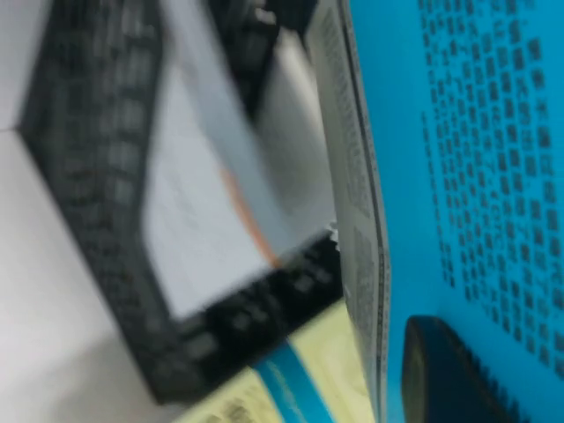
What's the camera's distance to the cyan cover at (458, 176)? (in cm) Approx. 9.4 centimeters.
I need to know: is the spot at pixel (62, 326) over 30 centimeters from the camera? Yes.
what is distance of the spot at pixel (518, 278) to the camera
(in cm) Approx. 8.0 centimeters.
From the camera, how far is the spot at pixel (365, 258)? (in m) Approx. 0.165 meters.
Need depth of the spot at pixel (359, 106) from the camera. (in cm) Approx. 14.4 centimeters.
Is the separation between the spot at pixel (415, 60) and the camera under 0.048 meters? No.
